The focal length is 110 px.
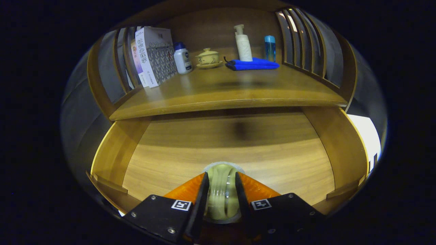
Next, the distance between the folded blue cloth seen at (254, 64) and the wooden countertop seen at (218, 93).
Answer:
approx. 0.184 m
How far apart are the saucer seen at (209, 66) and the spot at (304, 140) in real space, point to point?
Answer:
approx. 0.338 m
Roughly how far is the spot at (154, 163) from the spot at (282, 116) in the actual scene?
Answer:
approx. 0.332 m
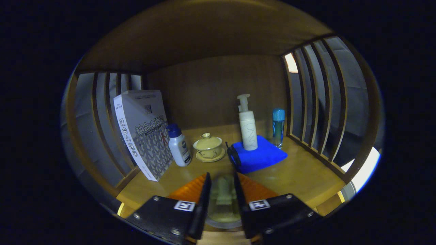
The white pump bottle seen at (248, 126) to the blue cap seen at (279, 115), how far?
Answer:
approx. 0.093 m
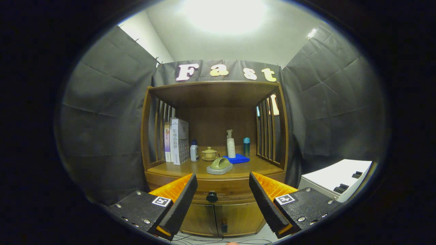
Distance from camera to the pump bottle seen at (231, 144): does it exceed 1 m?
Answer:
no
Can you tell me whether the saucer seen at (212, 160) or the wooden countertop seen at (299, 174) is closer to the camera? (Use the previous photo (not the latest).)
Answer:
the wooden countertop
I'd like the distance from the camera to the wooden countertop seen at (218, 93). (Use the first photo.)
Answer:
approx. 0.151 m
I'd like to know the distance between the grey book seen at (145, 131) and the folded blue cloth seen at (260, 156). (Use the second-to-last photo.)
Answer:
approx. 0.284 m
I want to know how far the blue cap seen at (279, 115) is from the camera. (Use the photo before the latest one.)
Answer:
approx. 0.263 m
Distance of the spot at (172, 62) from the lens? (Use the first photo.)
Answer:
approx. 0.291 m
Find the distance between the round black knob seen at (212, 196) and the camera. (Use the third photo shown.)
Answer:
approx. 0.288 m
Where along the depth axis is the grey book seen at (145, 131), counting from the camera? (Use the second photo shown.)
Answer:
approx. 0.211 m
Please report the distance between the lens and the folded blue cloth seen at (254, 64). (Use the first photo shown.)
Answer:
approx. 0.238 m
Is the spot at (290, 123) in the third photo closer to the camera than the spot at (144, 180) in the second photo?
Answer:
no
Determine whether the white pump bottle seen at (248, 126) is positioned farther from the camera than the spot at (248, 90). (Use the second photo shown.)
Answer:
no
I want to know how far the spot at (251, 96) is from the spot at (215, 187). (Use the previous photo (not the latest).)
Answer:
approx. 0.322 m
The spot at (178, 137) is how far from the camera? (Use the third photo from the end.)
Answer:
approx. 0.242 m
